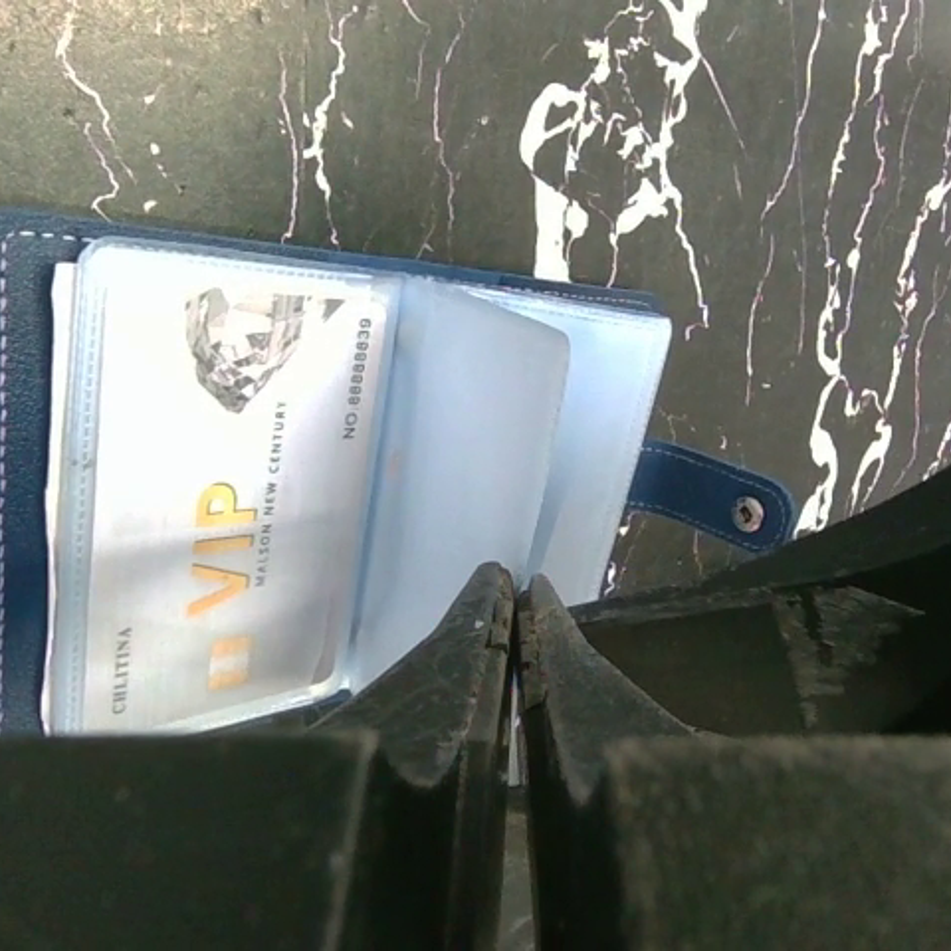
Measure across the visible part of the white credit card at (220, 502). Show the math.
Actual span ≈ 6.4 cm
Opposite edges: (51, 481), (365, 520)
Apparent span = √((365 - 51)² + (520 - 481)²) = 316 px
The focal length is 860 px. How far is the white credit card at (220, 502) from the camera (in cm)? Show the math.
Depth = focal length × actual span / apparent span = 860 × 6.4 / 316 = 17.4 cm
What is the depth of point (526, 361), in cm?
16.9
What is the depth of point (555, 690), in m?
0.090
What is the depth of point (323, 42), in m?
0.156
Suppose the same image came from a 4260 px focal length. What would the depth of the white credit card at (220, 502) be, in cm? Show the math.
Depth = focal length × actual span / apparent span = 4260 × 6.4 / 316 = 86.3 cm
